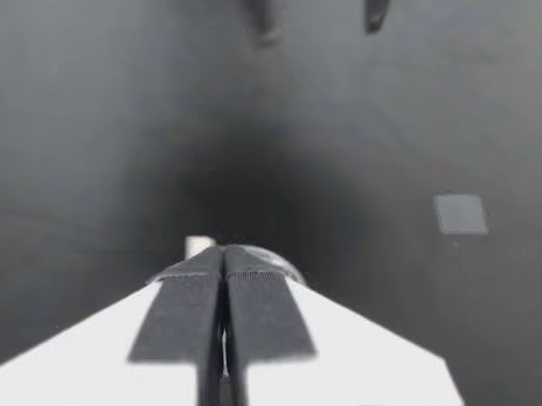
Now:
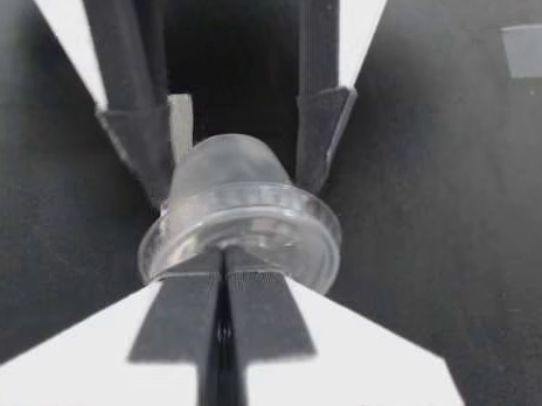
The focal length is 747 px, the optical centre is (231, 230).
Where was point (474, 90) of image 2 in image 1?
[416, 241]
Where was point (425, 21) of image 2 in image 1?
[382, 191]
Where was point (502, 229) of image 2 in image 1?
[434, 341]
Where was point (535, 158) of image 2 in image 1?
[458, 290]
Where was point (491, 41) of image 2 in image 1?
[428, 206]
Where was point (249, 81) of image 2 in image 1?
[255, 230]
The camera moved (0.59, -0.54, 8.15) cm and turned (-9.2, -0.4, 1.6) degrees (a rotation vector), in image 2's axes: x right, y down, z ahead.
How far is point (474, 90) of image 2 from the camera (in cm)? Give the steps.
Match in image 1: (416, 241)
Lens distortion: small
With the camera's turn undone = (416, 241) rotated by (9.2, 0.4, -1.6) degrees = (422, 115)
Disparity in x = 422 - 474 = -52 px
Pixels from centre = 422 - 231 = 191 px
Depth = (focal length * move right - pixels from centre * move ahead) / disparity = (747 * 0.59 - 191 * 8.15) / (-52) = (440.73 - 1556.65) / (-52) = -1115.92 / (-52) = 21.5 cm
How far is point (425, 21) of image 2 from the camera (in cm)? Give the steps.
Match in image 1: (382, 191)
Lens distortion: small
With the camera's turn undone = (382, 191) rotated by (9.2, 0.4, -1.6) degrees = (388, 64)
Disparity in y = 64 - 21 = 43 px
Pixels from centre = 64 - 230 = -166 px
Depth = (focal length * move down - pixels from centre * move ahead) / disparity = (747 * (-0.54) - (-166) * 8.15) / 43 = (-403.38 - (-1352.9)) / 43 = 949.52 / 43 = 22.1 cm
